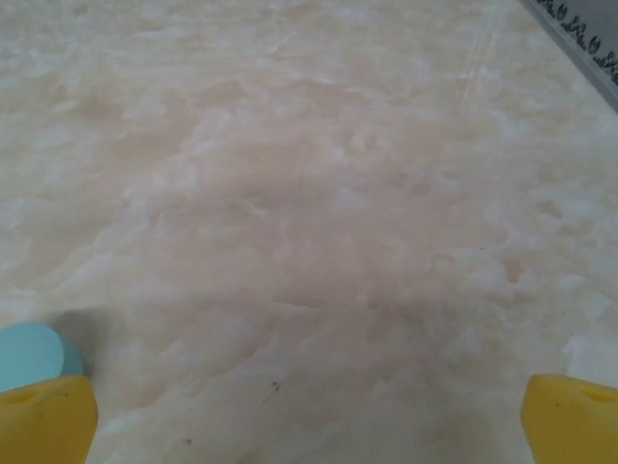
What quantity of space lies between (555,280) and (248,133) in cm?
18.9

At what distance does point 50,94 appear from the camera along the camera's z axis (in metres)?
0.30

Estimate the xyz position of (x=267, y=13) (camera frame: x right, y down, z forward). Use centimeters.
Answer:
(-3.5, -18.1, 35.9)

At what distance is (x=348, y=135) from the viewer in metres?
0.27

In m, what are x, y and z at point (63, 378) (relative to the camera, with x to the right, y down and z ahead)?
(-0.050, 0.030, 0.086)

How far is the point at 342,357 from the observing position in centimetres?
18.6

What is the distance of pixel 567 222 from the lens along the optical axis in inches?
8.96

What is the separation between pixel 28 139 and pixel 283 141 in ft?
0.53

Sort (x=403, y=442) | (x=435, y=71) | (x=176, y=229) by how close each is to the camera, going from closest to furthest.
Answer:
(x=403, y=442), (x=176, y=229), (x=435, y=71)

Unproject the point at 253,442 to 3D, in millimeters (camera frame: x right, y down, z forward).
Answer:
(-21, 81, 166)

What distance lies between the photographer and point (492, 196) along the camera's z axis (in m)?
0.24

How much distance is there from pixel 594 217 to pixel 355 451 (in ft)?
0.57

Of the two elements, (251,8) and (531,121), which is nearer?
(531,121)

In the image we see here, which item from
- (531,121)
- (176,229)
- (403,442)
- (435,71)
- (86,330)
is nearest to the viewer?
(403,442)

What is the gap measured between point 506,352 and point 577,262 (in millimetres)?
66

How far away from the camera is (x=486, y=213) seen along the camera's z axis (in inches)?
9.12

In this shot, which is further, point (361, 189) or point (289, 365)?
point (361, 189)

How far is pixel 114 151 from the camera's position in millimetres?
263

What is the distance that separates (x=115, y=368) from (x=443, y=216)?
175mm

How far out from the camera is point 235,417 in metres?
0.17

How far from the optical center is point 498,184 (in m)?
0.24

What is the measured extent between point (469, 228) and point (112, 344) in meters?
0.18

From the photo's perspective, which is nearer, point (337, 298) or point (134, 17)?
point (337, 298)
